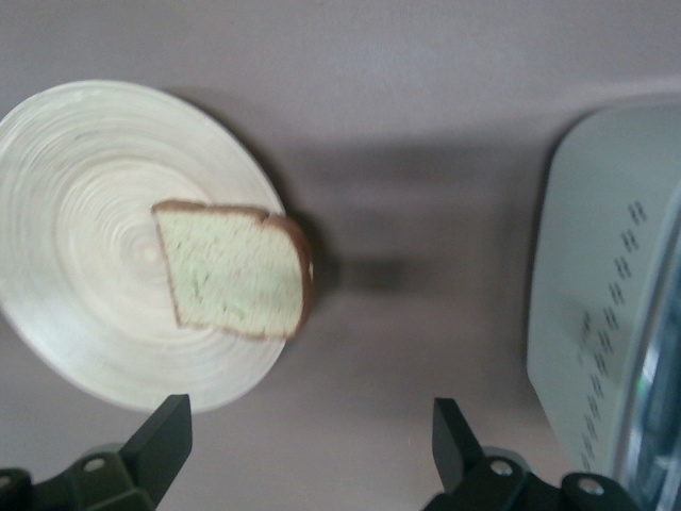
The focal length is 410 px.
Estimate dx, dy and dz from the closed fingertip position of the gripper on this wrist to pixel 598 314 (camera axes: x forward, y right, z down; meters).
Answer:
(0.048, 0.143, -0.030)

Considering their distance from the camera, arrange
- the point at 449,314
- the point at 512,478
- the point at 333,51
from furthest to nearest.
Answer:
the point at 449,314 > the point at 333,51 > the point at 512,478

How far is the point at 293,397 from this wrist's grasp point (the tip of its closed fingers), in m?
0.280

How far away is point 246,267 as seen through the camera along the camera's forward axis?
0.339 meters

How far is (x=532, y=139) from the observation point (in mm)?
314

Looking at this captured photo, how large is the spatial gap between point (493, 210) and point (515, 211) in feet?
0.058

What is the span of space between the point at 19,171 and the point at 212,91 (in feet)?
0.635

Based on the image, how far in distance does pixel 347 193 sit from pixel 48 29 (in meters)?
0.287

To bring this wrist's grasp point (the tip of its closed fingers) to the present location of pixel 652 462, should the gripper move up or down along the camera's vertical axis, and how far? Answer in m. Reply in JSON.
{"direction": "down", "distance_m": 0.034}

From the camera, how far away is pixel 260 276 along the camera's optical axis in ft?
1.101

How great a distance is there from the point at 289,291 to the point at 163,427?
203 mm

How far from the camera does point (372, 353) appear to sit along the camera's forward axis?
396mm

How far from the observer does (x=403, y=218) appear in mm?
350

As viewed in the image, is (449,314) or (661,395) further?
(449,314)

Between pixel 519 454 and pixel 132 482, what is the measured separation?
405 millimetres

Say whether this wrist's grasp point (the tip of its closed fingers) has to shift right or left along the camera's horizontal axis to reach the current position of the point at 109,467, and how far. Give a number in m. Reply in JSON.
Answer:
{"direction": "left", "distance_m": 0.049}

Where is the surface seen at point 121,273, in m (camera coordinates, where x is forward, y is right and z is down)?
(0.403, -0.218, 0.016)

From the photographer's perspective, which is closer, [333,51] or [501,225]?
[333,51]

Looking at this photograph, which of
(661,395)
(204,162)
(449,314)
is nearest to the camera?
(661,395)

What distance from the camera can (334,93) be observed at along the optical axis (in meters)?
0.325

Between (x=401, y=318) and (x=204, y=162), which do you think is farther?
(x=401, y=318)

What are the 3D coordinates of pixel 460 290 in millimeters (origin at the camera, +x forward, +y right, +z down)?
(362, 103, 29)

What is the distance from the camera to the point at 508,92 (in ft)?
1.005

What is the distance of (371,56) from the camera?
1.026ft

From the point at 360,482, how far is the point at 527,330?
248mm

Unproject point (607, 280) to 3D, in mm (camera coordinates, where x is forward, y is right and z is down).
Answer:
(204, 132, 12)

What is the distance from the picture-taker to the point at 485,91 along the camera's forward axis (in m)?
0.308
